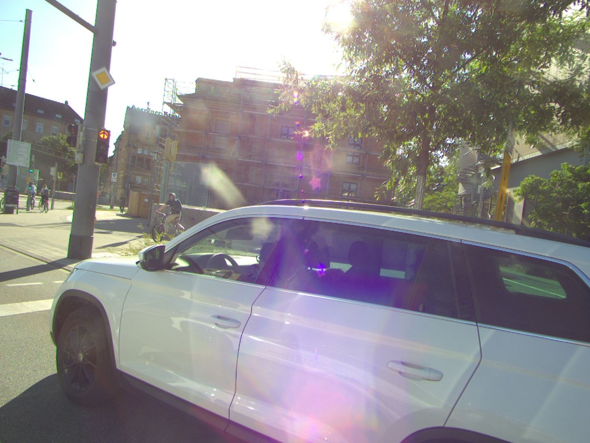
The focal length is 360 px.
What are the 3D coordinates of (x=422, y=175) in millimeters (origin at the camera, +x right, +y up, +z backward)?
(1658, 579, -4720)

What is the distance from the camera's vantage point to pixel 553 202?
19.5 metres

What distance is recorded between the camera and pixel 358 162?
33.3 metres

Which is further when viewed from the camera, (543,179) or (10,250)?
(543,179)

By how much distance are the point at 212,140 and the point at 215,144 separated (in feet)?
1.25

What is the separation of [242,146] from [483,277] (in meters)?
33.2

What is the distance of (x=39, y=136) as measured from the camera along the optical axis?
76921 mm

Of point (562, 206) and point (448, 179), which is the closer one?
point (448, 179)

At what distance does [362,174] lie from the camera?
3195 cm

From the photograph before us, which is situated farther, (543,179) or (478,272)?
(543,179)

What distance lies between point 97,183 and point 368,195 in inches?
1046

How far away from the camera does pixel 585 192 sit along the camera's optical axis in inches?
698

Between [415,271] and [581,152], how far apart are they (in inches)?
138

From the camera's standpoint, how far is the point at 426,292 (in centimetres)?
290

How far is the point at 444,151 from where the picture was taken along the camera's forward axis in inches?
196

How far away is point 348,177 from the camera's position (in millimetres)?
33206

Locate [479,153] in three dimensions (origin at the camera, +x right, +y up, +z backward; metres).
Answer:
(2.48, 0.88, -4.84)

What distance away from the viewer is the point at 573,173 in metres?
19.1

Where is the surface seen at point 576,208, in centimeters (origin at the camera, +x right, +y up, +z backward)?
(1530, 71, -1940)

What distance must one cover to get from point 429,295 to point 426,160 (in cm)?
231

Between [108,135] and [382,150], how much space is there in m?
7.07

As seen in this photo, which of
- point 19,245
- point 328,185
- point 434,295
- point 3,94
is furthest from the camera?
point 3,94

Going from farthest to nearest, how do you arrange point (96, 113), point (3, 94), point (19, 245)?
point (3, 94) → point (19, 245) → point (96, 113)
